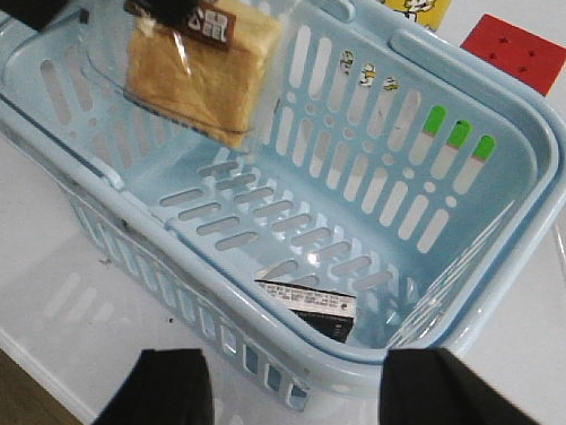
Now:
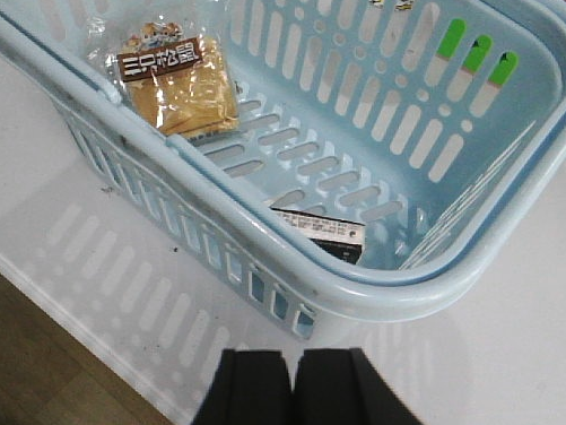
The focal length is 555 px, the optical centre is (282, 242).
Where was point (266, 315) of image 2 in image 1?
[259, 387]
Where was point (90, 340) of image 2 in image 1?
[84, 414]
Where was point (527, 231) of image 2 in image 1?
[515, 300]
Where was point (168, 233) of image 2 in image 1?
[164, 304]
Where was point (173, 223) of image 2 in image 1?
[169, 295]
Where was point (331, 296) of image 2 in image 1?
[323, 374]
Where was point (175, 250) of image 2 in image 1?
[171, 321]
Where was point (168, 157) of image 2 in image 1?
[167, 240]
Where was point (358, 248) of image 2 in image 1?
[350, 320]
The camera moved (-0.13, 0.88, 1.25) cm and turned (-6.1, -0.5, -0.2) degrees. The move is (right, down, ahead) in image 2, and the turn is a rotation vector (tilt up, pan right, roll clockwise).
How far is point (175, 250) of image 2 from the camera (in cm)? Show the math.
In image 1: (171, 321)
Lens distortion: small
Corrected for the turn = (171, 321) rotated by (6.1, 0.5, 0.2) degrees = (177, 261)
Parallax in y = 261 - 250 = 11 px
Pixels from centre = 261 - 242 = 19 px
Depth = (focal length * move down - pixels from centre * move ahead) / parallax = (555 * 0.88 - 19 * 1.25) / 11 = (488.4 - 23.75) / 11 = 464.65 / 11 = 42.2 cm
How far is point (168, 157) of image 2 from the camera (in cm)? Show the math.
In image 1: (167, 240)
Lens distortion: small
Corrected for the turn = (167, 240) rotated by (6.1, 0.5, 0.2) degrees = (171, 180)
Parallax in y = 180 - 157 = 23 px
Pixels from centre = 180 - 242 = -62 px
Depth = (focal length * move down - pixels from centre * move ahead) / parallax = (555 * 0.88 - (-62) * 1.25) / 23 = (488.4 - (-77.5)) / 23 = 565.9 / 23 = 24.6 cm
